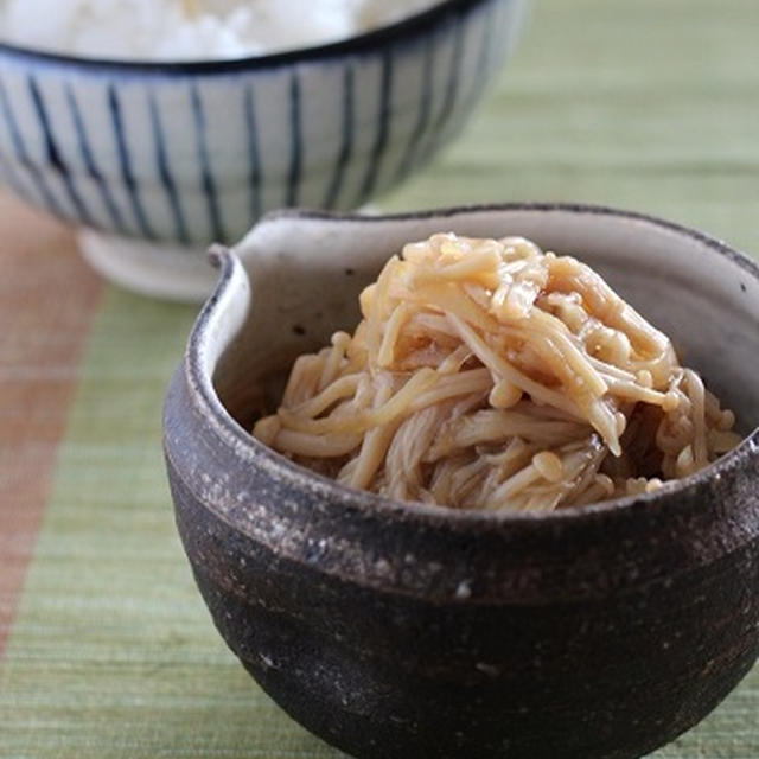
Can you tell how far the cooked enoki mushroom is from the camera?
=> 14.0 in
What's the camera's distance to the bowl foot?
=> 19.9 in
